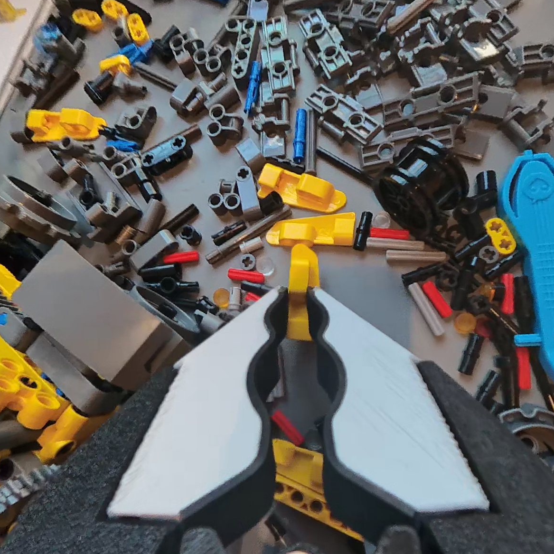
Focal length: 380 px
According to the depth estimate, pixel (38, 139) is 8.5 inches from the camera.
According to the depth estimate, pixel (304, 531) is 5.4 inches from the camera.
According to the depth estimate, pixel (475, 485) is 2.4 inches from the camera.
